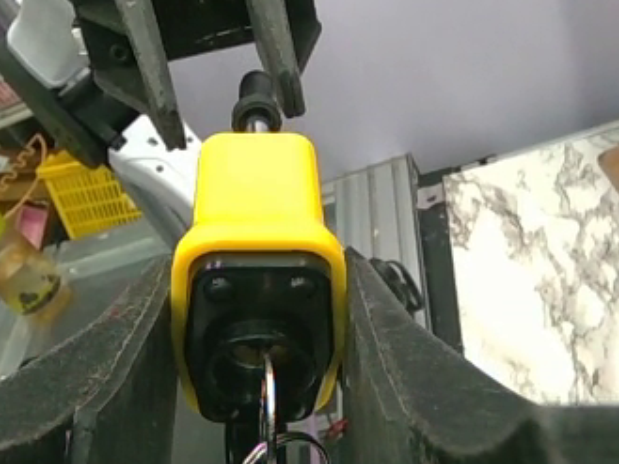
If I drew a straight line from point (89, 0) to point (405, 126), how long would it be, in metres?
Somewhere around 0.640m.
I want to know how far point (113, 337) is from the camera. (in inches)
Around 4.0in.
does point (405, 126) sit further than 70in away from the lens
No
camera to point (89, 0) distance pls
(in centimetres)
Depth: 22.1cm.
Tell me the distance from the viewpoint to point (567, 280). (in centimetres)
I'd say 66.2cm.
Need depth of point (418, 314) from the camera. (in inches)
Point (418, 314) sits about 27.6in away.
